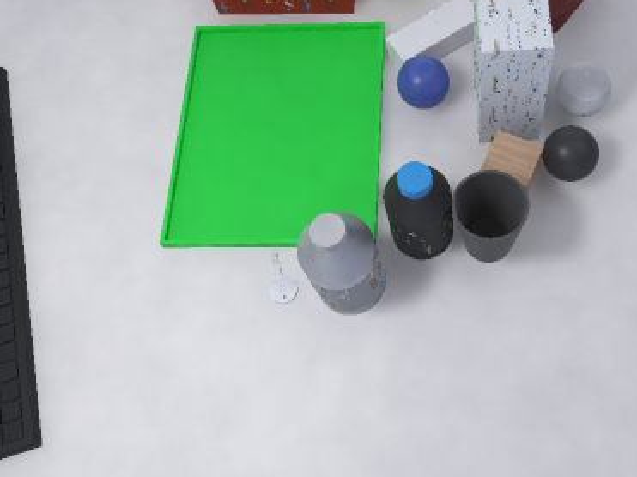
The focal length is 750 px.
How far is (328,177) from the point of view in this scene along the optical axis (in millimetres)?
793

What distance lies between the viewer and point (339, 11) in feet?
2.84

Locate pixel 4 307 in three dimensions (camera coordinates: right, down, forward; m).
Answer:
(-0.303, 0.066, 0.791)

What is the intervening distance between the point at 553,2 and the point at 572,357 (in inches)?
16.05

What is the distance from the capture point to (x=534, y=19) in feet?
2.05

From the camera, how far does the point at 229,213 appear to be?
2.622ft

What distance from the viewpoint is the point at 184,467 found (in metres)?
0.72

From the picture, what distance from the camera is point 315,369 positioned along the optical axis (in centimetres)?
72.7

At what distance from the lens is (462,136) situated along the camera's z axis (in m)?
0.79

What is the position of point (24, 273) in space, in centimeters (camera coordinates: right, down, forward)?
(-29.3, 3.4, 81.5)

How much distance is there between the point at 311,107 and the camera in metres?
0.83

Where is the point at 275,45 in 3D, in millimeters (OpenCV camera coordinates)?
(-48, -222, 866)

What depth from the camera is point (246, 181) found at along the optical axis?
0.81m
